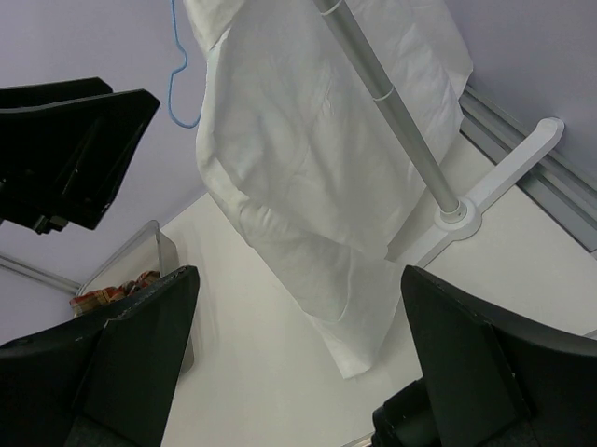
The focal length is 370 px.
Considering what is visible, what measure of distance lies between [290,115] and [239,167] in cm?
7.3

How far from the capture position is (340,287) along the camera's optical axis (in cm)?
37.7

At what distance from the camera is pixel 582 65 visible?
38.6 centimetres

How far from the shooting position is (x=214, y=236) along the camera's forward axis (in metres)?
0.870

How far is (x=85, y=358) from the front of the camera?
0.245ft

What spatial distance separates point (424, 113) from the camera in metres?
0.483

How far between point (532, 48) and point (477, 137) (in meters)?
0.166

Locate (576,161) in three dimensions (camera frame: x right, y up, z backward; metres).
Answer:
(0.375, 0.090, -0.493)

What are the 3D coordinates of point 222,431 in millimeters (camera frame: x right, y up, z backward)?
(-125, -321, -569)

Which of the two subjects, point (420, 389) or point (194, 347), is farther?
point (194, 347)

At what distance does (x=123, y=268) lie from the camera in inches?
37.58

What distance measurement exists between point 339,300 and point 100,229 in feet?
2.939

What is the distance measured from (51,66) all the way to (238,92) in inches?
26.29

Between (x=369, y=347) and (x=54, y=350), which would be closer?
(x=54, y=350)

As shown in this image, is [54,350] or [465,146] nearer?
[54,350]

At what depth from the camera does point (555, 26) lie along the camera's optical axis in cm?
38.7

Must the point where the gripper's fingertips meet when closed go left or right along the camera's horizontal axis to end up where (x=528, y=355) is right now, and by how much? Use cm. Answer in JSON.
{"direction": "right", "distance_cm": 4.4}

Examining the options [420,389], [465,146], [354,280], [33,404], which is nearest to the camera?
[33,404]

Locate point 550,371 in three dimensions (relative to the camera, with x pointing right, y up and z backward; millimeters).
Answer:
(43, -25, -62)

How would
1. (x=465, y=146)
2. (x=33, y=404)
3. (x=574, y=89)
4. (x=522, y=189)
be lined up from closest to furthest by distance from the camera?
1. (x=33, y=404)
2. (x=574, y=89)
3. (x=522, y=189)
4. (x=465, y=146)

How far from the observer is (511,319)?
9.1cm

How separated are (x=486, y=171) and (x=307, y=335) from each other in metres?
0.369

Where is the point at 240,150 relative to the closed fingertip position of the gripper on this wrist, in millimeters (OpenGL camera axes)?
(-48, 82, -145)

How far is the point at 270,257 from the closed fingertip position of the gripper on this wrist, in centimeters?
17.0

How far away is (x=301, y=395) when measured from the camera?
1.722 ft

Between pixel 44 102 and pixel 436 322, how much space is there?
275mm

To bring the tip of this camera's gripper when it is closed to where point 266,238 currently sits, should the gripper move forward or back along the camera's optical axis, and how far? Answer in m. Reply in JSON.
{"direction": "forward", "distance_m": 0.149}
